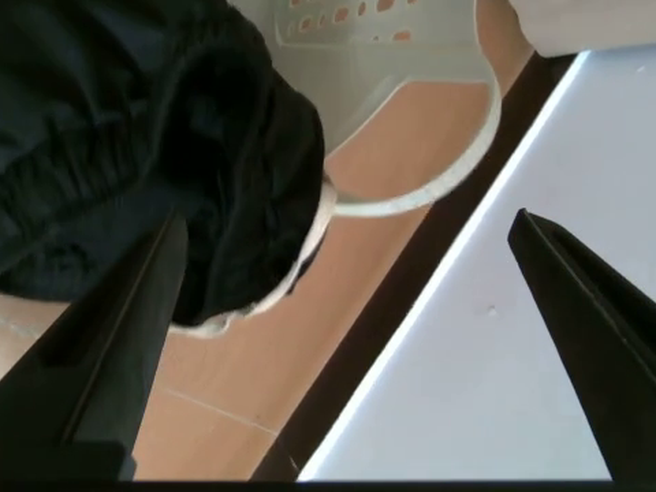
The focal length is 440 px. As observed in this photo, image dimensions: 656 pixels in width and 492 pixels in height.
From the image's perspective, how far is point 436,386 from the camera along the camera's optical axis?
23.90 inches

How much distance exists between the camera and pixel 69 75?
8.76 inches

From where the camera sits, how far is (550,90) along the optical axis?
74.6 cm

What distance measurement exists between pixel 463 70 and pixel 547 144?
45.9 cm

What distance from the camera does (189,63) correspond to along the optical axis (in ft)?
0.646

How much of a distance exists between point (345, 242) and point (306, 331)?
159 millimetres

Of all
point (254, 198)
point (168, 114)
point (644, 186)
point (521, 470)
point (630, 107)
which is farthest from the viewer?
point (630, 107)

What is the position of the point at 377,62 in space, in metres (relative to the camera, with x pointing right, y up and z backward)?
(0.043, 0.156, -0.381)

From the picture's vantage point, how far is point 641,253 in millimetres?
508

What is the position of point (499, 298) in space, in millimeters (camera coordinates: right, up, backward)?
(233, -71, -610)

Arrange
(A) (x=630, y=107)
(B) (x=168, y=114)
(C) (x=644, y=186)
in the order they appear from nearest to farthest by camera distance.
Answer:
1. (B) (x=168, y=114)
2. (C) (x=644, y=186)
3. (A) (x=630, y=107)

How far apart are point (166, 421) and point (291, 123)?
58.4cm

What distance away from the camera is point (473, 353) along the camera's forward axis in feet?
1.946

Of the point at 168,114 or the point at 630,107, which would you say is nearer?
the point at 168,114

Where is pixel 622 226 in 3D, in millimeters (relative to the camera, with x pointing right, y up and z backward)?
(353, 24, -541)

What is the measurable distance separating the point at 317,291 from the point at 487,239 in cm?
27.4

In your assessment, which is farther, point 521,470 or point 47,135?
point 521,470

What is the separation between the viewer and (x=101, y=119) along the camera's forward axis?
0.736 feet

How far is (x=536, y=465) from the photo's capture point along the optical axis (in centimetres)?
46.7

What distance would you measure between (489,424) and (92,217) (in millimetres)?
481

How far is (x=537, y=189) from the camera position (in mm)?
664

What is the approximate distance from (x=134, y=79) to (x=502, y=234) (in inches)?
22.31

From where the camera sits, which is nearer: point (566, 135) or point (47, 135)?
point (47, 135)
